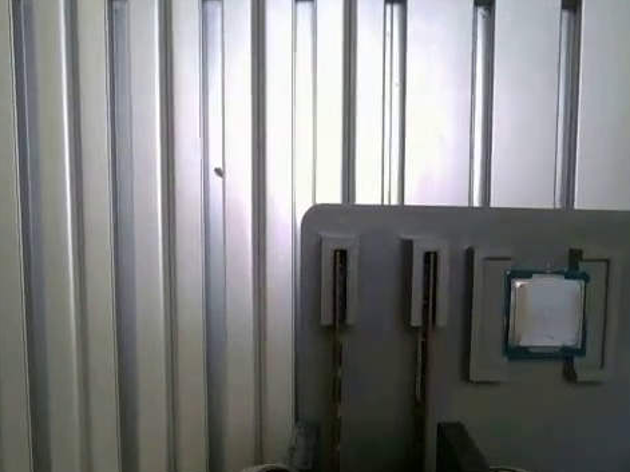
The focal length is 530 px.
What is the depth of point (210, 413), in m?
0.242
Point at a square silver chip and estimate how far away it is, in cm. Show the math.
Position in the image: (546, 301)
Edge pixels: (544, 352), (548, 275)
Span in the image = sqrt((548 - 544)^2 + (352 - 275)^2) = 77 px
Real span ≈ 3.3 cm
Depth = focal length * real span / span in the image = 530 * 3.3 / 77 = 22.7 cm
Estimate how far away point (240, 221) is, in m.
0.234
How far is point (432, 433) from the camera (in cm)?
23.3
